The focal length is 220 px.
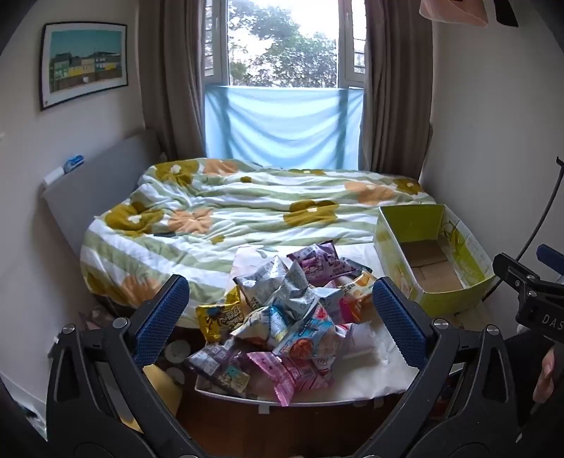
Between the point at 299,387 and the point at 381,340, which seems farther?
the point at 381,340

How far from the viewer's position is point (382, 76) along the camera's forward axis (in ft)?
3.73

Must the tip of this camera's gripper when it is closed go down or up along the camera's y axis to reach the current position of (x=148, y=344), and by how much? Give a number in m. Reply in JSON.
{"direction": "down", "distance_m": 0.019}

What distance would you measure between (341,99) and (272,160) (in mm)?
747

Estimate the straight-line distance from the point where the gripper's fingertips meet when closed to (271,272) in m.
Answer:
0.33

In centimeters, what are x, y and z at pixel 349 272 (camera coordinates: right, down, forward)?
(15.9, 13.1, 48.2)

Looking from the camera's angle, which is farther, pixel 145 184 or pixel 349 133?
pixel 349 133

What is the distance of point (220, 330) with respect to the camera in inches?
13.69

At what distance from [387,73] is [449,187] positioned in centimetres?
87.6

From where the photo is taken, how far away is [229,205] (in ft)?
3.75

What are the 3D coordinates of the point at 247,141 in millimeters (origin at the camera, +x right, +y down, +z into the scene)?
(-273, -610, 1662)

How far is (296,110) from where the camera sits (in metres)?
1.53

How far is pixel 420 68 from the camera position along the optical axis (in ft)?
3.51

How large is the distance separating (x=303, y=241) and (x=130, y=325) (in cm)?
83.9

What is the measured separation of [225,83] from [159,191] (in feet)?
3.22

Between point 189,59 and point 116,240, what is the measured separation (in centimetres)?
124.1

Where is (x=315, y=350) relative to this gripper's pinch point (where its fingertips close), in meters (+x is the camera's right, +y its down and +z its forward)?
(0.052, 0.172, 0.159)

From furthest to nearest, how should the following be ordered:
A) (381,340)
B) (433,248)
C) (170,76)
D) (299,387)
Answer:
(170,76) → (433,248) → (381,340) → (299,387)

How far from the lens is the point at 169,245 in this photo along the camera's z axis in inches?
34.00

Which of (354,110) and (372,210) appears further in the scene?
(354,110)

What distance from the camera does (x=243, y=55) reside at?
1.30 m

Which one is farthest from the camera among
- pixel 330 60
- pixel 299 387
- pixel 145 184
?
pixel 330 60

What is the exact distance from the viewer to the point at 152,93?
1.23 m

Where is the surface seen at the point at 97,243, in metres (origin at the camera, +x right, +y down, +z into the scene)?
(-0.810, 0.118, 0.691)

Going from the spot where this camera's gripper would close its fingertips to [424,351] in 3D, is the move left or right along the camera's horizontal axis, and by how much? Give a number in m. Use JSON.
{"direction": "right", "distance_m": 0.056}

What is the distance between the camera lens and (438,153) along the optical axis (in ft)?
3.93

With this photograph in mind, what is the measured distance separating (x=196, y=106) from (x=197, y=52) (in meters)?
0.42
